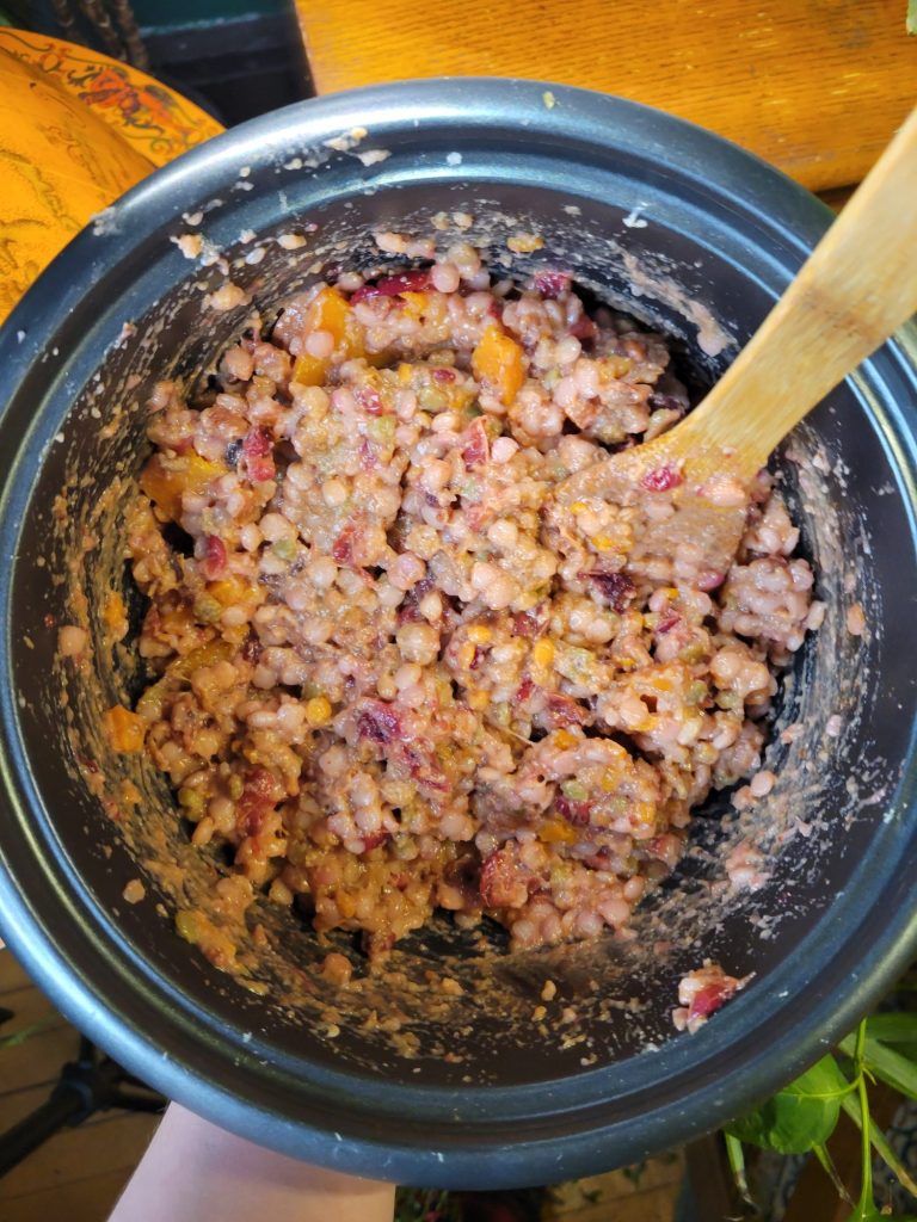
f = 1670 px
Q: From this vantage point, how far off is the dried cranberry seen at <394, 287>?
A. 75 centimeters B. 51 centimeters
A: B. 51 centimeters
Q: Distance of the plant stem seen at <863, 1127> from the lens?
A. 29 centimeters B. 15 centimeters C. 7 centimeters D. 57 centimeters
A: D. 57 centimeters
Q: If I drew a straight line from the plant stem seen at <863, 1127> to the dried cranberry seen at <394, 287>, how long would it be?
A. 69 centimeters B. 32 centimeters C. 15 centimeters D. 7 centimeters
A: B. 32 centimeters
